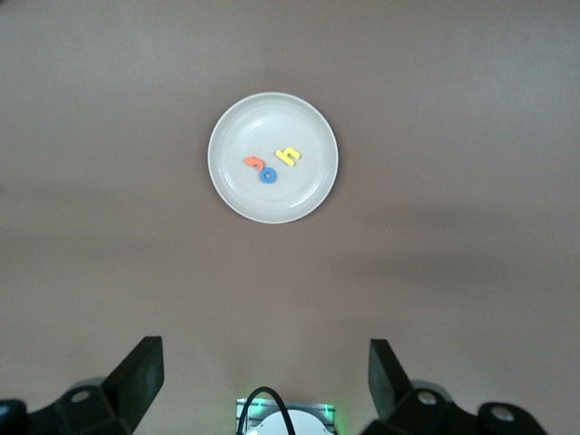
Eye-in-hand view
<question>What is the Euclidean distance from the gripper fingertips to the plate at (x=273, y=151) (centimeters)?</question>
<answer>41.9</answer>
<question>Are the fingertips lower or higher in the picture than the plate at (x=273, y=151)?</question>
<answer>lower</answer>
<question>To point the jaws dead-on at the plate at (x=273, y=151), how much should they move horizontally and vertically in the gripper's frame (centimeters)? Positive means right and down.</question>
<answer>(-1.5, -11.9)</answer>
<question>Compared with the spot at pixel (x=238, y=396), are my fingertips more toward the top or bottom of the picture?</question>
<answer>top</answer>
